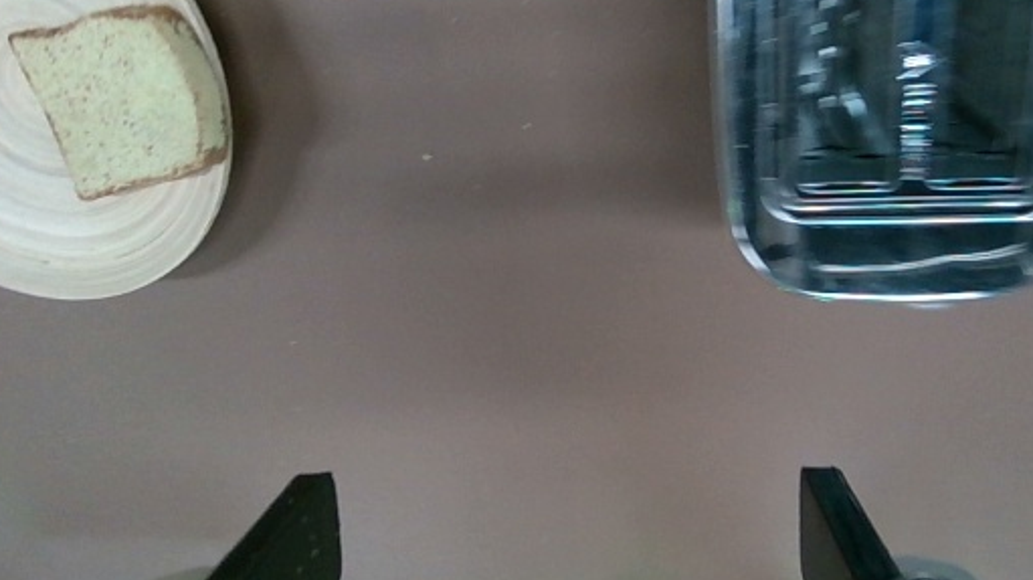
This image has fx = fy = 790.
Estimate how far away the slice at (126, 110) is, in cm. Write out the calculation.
True span ≈ 10.9 cm
Opposite edges: (103, 13), (145, 184)
Span in pixels = sqrt((145 - 103)^2 + (184 - 13)^2) = 176 px
Depth = focal length * true span / span in pixels = 790 * 10.9 / 176 = 48.9 cm
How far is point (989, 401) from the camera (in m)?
0.55
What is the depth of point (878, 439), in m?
0.57
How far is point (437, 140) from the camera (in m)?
0.53
